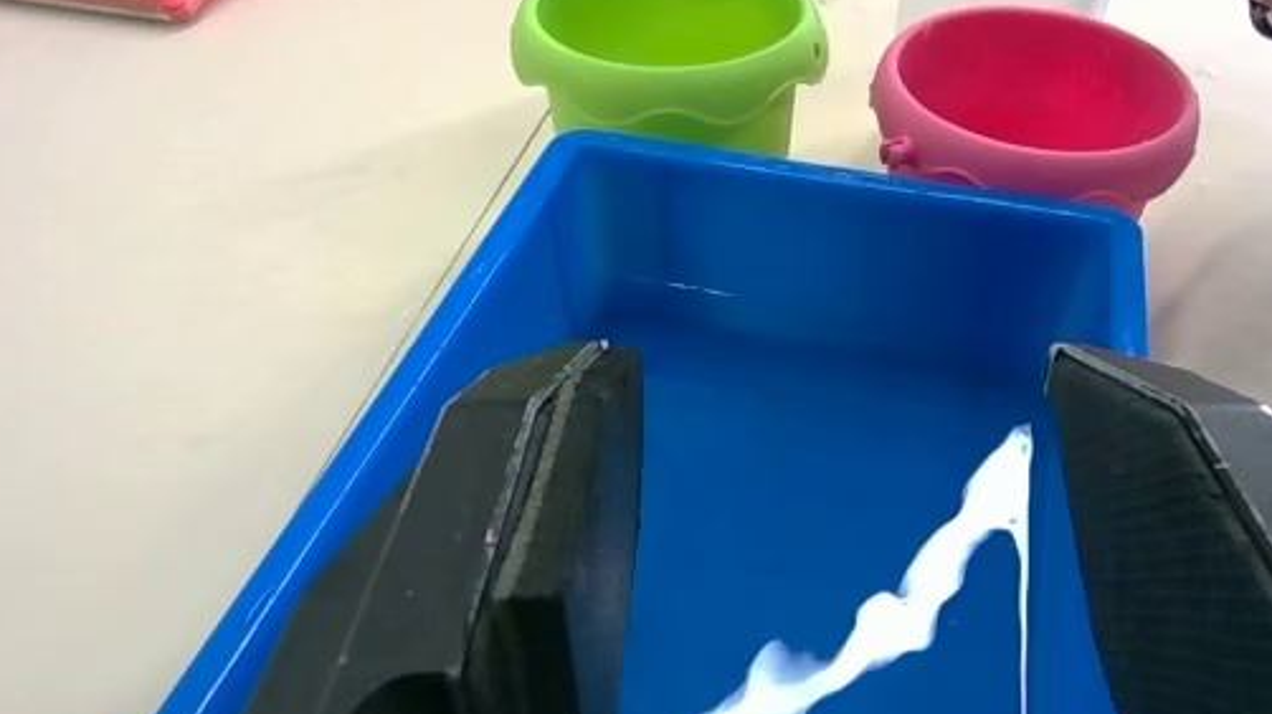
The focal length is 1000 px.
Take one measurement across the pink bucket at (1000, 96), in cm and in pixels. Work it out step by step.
Physical size ≈ 10.9 cm
Edge pixels: (877, 75), (1197, 130)
Size in the image = √((1197 - 877)² + (130 - 75)²) = 325 px
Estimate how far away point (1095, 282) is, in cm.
30.6
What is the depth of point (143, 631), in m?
0.273
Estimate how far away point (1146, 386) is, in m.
0.077
